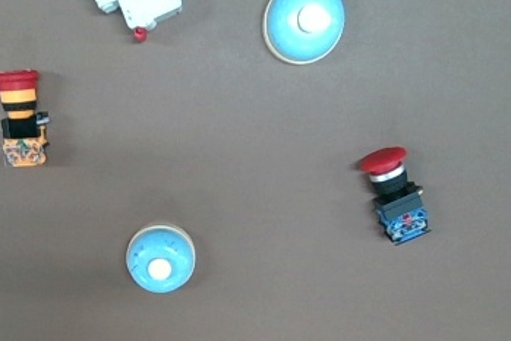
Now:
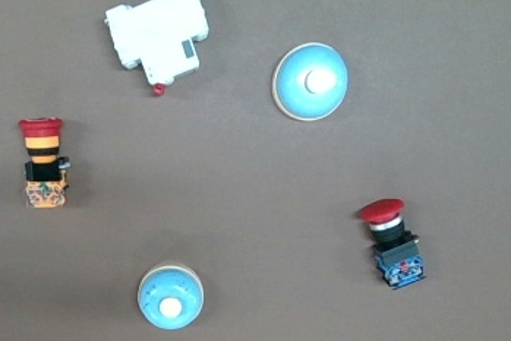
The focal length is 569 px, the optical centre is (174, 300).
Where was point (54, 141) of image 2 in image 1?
[31, 94]
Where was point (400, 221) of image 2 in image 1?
[402, 171]
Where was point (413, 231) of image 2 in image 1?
[417, 182]
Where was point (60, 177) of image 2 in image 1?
[39, 134]
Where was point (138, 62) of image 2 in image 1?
[116, 4]
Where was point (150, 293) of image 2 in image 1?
[138, 255]
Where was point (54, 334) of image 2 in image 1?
[42, 301]
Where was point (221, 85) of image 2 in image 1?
[208, 28]
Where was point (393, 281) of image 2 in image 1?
[395, 236]
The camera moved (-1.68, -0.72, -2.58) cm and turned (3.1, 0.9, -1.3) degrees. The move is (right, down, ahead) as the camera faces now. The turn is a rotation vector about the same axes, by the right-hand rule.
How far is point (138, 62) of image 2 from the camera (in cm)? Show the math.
In image 1: (116, 4)
Lens distortion: small
Corrected for the turn = (116, 4) rotated by (-3.1, -0.9, 1.3) degrees = (115, 40)
Parallax in x = 115 - 138 = -23 px
Pixels from centre = 115 - 174 = -59 px
Depth = (focal length * move right - pixels from centre * move ahead) / parallax = (569 * (-1.68) - (-59) * (-2.58)) / (-23) = (-955.92 - 152.22) / (-23) = -1108.14 / (-23) = 48.2 cm
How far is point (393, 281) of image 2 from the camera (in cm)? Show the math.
In image 1: (395, 236)
Lens distortion: small
Corrected for the turn = (395, 236) rotated by (-3.1, -0.9, 1.3) degrees = (385, 272)
Parallax in y = 272 - 281 = -9 px, too small to triangulate
Estimated depth ≈ 51.9 cm
